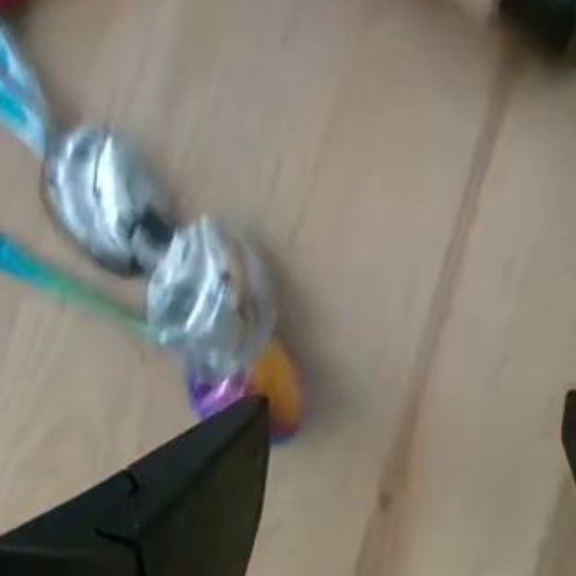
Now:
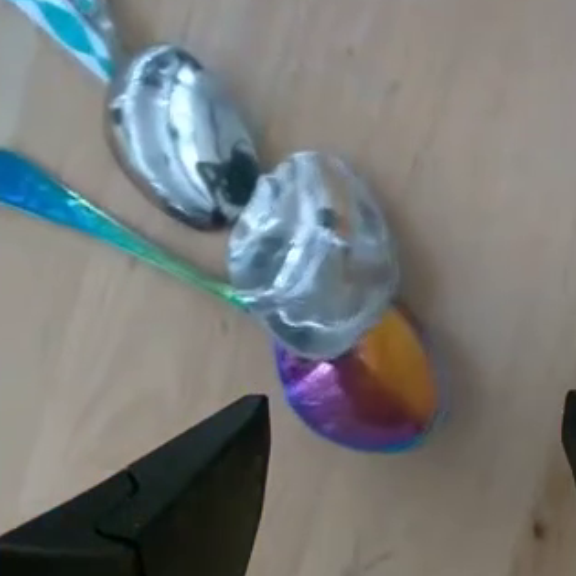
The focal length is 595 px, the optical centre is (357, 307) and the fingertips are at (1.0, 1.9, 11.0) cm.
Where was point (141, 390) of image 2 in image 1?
[70, 412]
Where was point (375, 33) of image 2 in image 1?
[264, 126]
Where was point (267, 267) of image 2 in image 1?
[180, 311]
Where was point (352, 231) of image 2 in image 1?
[242, 284]
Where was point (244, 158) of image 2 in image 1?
[155, 219]
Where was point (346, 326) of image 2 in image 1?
[238, 356]
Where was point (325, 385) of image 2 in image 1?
[223, 402]
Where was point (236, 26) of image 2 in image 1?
[152, 113]
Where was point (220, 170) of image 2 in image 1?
[135, 229]
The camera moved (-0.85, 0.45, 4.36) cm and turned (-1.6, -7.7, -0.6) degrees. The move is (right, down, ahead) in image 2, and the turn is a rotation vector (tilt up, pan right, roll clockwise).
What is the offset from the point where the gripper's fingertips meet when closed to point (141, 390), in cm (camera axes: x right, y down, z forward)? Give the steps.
Match in image 1: (70, 412)
Lens distortion: small, but there's too little parallax to triangulate reliably
Depth by eye ≈ 16.6 cm
Right of the camera = (x - centre x) * depth / focal length = (141 - 357) * 16.6 / 595 = -6.0 cm
Down from the camera = (y - centre y) * depth / focal length = (390 - 307) * 16.6 / 595 = 2.3 cm
From the fingertips = (right, down, depth) - fingertips = (-6.0, 2.3, 16.6) - (1.0, 1.9, 11.0) = (-7.0, 0.4, 5.6) cm
Would the fingertips close on that exact spot? no
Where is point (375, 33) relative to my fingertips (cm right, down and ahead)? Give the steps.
Match in image 1: (264, 126)
Lens distortion: small
Corrected for the turn = (264, 126) rotated by (1.6, 7.7, 0.6) degrees = (346, 109)
Disparity in y = 109 - 33 = 76 px
Pixels from centre = 109 - 307 = -198 px
Depth = (focal length * move down - pixels from centre * move ahead) / disparity = (595 * 0.45 - (-198) * 4.36) / 76 = (267.75 - (-863.28)) / 76 = 1131.03 / 76 = 14.9 cm
Right of the camera = (x - centre x) * depth / focal length = (375 - 357) * 14.9 / 595 = 0.5 cm
Down from the camera = (y - centre y) * depth / focal length = (33 - 307) * 14.9 / 595 = -6.9 cm
From the fingertips = (right, down, depth) - fingertips = (0.5, -6.9, 14.9) - (1.0, 1.9, 11.0) = (-0.5, -8.8, 3.9) cm
Would the fingertips close on that exact spot? no
